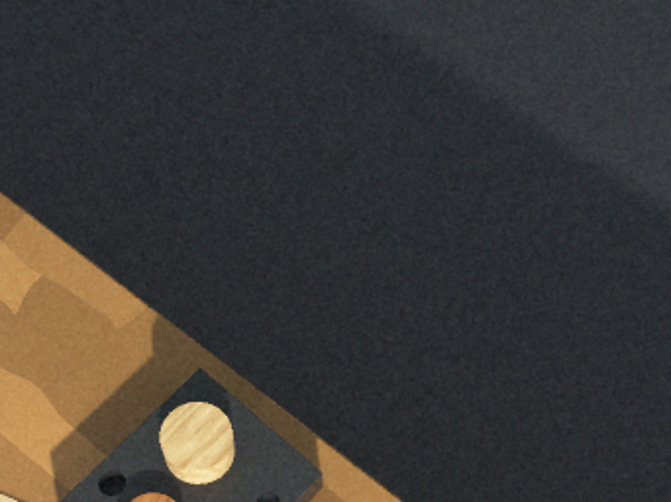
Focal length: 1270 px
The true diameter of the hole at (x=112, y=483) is 1.7 cm.
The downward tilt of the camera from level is 61°.
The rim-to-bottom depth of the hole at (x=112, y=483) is 1.5 cm.
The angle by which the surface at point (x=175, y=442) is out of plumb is 89°.
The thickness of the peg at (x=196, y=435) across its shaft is 4.4 cm.
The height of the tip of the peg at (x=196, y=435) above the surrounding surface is 2.6 cm.
